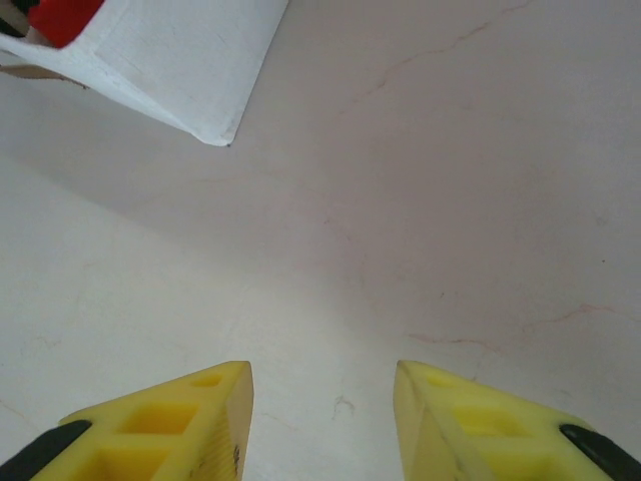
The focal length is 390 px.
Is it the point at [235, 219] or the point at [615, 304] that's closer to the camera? The point at [615, 304].
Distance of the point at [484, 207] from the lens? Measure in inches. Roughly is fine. 8 inches.
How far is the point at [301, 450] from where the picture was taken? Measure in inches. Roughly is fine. 8 inches.
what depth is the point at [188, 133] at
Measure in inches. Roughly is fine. 11 inches.
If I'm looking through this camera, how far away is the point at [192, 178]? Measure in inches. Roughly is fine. 11 inches.
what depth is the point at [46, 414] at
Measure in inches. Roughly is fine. 10 inches.
